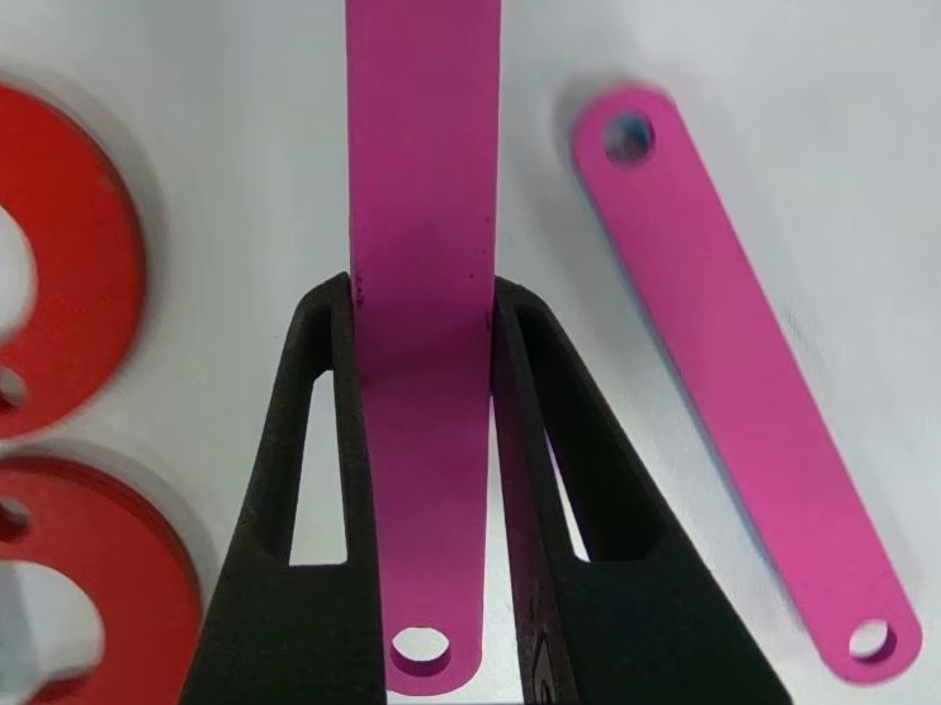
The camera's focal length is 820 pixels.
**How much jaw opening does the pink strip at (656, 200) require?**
Approximately 20 mm.

